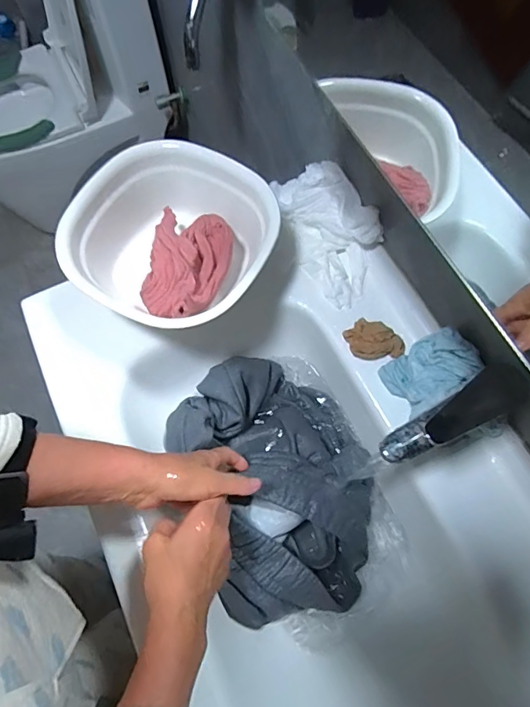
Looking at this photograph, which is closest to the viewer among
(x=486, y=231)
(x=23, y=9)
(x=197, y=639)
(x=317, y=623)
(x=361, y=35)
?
(x=197, y=639)

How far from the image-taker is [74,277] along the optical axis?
1.689 ft

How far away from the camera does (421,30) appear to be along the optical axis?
62.54 inches

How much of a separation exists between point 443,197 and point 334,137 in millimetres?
173

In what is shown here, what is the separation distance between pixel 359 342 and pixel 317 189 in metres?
0.229

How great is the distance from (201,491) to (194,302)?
0.218 m

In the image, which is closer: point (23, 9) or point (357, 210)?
point (357, 210)

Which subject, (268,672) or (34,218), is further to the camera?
(34,218)

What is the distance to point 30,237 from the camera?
1547mm

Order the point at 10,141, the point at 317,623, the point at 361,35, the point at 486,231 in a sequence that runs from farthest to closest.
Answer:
the point at 361,35 > the point at 10,141 > the point at 486,231 > the point at 317,623

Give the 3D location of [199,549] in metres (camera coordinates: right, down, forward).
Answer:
(-0.059, 0.176, 0.404)

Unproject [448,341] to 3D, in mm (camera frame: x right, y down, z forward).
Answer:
(209, -14, 513)

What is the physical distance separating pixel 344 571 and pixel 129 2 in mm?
1245

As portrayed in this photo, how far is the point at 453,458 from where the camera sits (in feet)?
1.714

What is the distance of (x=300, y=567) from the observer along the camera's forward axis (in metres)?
0.519

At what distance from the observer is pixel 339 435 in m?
0.615

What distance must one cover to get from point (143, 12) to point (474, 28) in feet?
3.299

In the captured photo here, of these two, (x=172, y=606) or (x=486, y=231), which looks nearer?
(x=172, y=606)

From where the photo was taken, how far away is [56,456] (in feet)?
1.229

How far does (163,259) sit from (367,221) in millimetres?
263

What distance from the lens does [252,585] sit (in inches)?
19.98

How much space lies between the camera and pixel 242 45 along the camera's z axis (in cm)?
75.3

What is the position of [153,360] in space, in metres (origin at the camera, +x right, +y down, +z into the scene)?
(-0.146, 0.009, 0.589)
